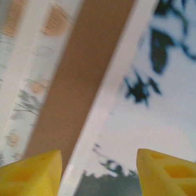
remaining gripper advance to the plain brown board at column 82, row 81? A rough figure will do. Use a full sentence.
The forward distance from the fingertips along the gripper's pointing direction to the plain brown board at column 82, row 81 is 7 cm.
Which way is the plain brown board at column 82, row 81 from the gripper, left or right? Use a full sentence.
Relative to the gripper, the plain brown board at column 82, row 81 is on the left.
